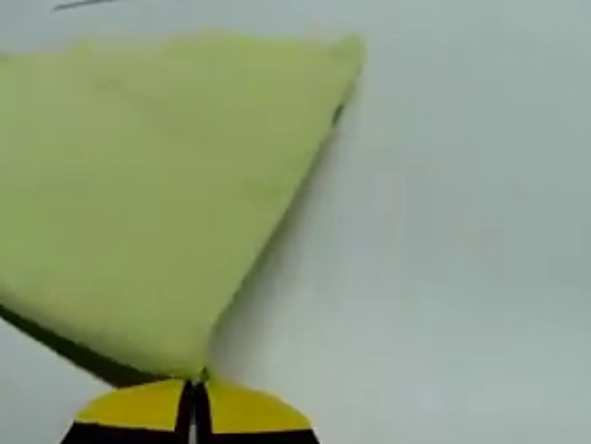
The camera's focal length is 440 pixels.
<question>Pixel (137, 299) is how far from the camera? I need it in cm.</question>
<answer>14.2 centimetres.</answer>
<question>Which is nearer to us in this shot, pixel (125, 95) or pixel (102, 38)?</question>
<answer>Pixel (125, 95).</answer>
<question>What distance separates pixel (131, 329) from the camera? I need it in cm.</question>
<answer>13.4 centimetres.</answer>
<question>What is the depth value of pixel (129, 407)? I need it in cm.</question>
<answer>9.2 centimetres.</answer>
<question>farther from camera: pixel (364, 133) than pixel (444, 36)?</question>
<answer>No.</answer>
<question>Estimate, in the real 3D scene, the distance from pixel (129, 407) to pixel (125, 95). I need it in cm.</question>
<answer>20.6 centimetres.</answer>
